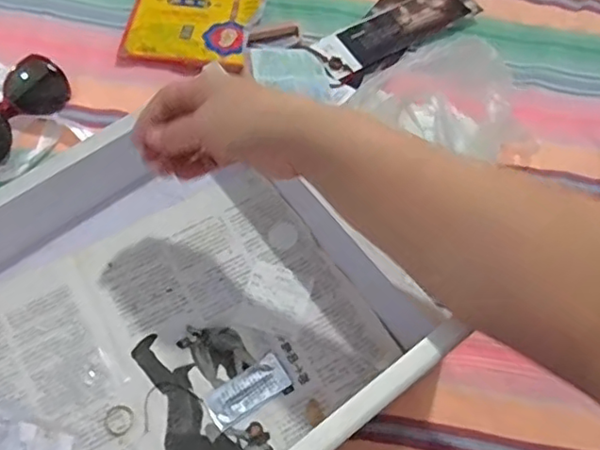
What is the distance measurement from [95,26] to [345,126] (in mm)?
415

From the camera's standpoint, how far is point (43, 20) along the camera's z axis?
0.637 m

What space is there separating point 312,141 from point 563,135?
0.385 m

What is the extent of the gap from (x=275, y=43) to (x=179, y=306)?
305 millimetres

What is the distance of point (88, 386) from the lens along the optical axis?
48.4 centimetres

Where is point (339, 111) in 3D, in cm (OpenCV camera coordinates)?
(2.2, -6.6, 34.6)

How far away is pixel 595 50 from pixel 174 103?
1.666 ft

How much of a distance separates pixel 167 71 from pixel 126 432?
35.2 centimetres

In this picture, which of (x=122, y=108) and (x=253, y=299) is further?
(x=122, y=108)

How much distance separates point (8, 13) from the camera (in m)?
0.636

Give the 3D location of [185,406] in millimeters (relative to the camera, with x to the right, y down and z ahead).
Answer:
(-93, 145, 482)

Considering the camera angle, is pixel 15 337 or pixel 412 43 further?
pixel 412 43

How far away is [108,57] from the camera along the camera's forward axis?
62.3 centimetres

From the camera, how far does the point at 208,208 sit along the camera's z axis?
55.6cm

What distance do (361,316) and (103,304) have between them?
0.223 m

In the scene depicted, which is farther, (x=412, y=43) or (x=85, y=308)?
(x=412, y=43)

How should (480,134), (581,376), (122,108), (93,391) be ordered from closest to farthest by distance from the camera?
(581,376) < (93,391) < (480,134) < (122,108)

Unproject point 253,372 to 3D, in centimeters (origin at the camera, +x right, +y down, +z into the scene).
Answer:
(-3.9, 12.1, 49.7)

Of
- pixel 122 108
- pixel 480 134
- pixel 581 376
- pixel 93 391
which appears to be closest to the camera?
pixel 581 376

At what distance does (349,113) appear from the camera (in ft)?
1.129

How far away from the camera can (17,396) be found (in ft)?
1.556

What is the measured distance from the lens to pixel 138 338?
50.4 centimetres

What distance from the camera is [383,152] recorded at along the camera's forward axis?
33.9 cm
